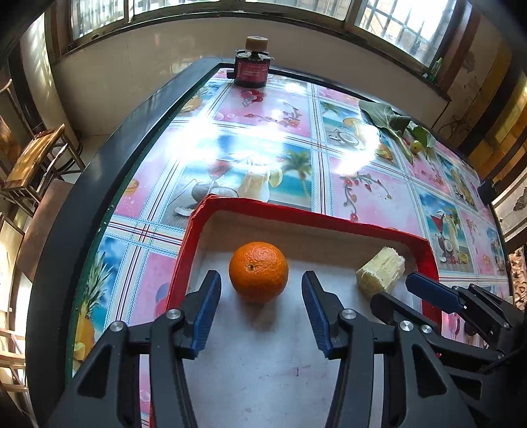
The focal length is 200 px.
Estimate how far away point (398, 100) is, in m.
0.816
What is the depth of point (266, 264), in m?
0.108
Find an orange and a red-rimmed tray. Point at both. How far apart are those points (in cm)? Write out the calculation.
Orange: pixel (259, 272), depth: about 10.6 cm
Red-rimmed tray: pixel (296, 216), depth: about 13.6 cm
Difference in the image plane: about 4.0 cm
Depth difference = 13.6 - 10.6 = 3.0 cm
Distance = sqrt(difference in the image plane^2 + depth difference^2) = sqrt(4.0^2 + 3.0^2) = 5.0 cm
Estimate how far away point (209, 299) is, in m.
0.091
